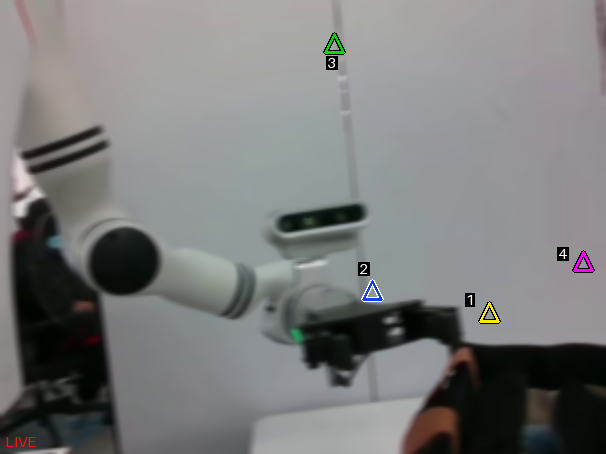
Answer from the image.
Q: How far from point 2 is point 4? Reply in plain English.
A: I get 333 mm.
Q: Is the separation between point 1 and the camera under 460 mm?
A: nope
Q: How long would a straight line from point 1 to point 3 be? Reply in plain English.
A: It's about 475 mm.
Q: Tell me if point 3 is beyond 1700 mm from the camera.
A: nope
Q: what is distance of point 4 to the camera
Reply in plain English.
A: Estimated at 902 mm.
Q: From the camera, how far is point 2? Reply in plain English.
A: 885 mm, roughly.
